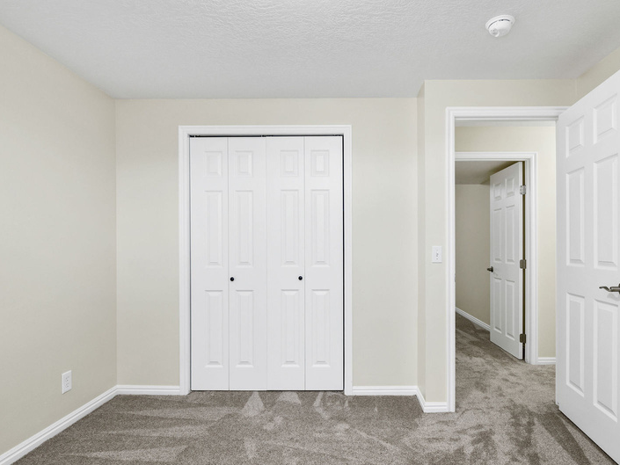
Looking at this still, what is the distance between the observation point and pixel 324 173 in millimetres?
3008

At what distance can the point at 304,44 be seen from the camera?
2181mm

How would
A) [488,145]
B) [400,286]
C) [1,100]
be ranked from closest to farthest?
[1,100] < [400,286] < [488,145]

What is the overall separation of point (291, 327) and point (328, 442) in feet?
3.37

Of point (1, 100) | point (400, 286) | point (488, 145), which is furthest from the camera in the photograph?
point (488, 145)

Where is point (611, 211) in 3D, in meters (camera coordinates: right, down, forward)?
(1.61, -0.11, 1.78)

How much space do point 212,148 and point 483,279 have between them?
4.30m

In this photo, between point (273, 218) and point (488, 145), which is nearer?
point (273, 218)

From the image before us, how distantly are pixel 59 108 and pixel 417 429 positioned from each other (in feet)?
10.2

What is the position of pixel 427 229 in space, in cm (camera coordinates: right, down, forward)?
(86, -2, 255)

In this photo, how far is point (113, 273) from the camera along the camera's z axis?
122 inches

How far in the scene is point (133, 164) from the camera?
3150mm

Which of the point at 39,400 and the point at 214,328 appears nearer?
the point at 39,400

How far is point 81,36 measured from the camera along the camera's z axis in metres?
2.26

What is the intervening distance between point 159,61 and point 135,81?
425 millimetres

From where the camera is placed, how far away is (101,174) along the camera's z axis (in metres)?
3.00

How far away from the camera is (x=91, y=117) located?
2.92m

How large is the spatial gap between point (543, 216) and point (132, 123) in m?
3.87

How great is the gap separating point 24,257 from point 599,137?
11.0ft

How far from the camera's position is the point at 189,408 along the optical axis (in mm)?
2739

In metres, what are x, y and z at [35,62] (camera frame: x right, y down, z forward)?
(-1.60, -0.99, 2.43)

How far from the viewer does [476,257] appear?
5.55 m

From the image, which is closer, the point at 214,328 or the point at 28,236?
the point at 28,236
